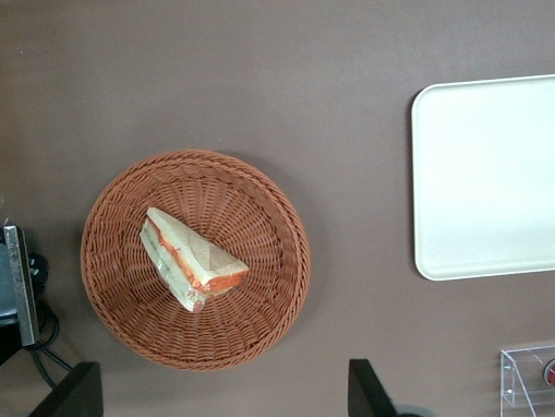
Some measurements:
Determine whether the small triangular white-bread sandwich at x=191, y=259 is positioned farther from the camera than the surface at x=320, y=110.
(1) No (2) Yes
1

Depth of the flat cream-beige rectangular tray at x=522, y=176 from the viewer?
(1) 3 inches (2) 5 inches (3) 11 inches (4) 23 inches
4

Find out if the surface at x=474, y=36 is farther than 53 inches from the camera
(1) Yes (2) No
2

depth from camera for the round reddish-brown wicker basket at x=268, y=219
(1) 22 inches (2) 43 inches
1

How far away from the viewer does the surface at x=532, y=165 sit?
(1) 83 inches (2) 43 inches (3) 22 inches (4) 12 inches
3

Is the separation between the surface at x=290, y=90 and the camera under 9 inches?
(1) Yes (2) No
2

